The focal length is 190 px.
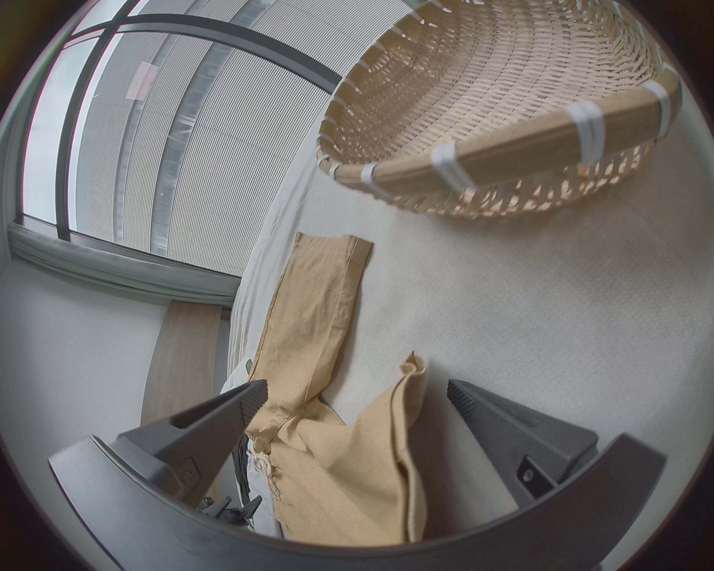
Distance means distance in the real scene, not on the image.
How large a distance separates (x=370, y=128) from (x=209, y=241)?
132.4cm

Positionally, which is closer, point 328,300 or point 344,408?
point 344,408

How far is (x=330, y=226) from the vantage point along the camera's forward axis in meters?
0.266

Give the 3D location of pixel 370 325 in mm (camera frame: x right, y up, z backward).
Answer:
(12, -33, -162)

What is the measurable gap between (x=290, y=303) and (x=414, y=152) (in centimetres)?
26.8

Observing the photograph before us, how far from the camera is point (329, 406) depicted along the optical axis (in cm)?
18.3

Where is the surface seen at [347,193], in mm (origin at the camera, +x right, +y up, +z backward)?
(-12, 128, -251)

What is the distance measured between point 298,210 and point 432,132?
1.123ft

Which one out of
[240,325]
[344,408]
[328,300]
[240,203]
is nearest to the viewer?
[344,408]

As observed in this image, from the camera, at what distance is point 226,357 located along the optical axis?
41.71 inches

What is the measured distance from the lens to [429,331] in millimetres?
115

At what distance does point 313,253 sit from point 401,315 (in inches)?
7.55

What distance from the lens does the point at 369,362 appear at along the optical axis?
0.503 ft

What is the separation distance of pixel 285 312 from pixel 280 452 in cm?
23.6

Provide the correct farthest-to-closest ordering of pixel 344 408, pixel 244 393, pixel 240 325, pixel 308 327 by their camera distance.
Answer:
pixel 240 325
pixel 308 327
pixel 344 408
pixel 244 393

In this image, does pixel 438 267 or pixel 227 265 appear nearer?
pixel 438 267

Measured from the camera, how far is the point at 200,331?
103.7 cm

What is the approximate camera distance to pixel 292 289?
0.316 m

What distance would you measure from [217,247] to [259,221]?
0.343 metres

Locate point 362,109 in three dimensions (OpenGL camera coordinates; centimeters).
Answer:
(0.6, 19.2, -16.4)

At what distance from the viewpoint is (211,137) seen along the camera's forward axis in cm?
71.2

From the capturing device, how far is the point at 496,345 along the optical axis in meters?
0.081
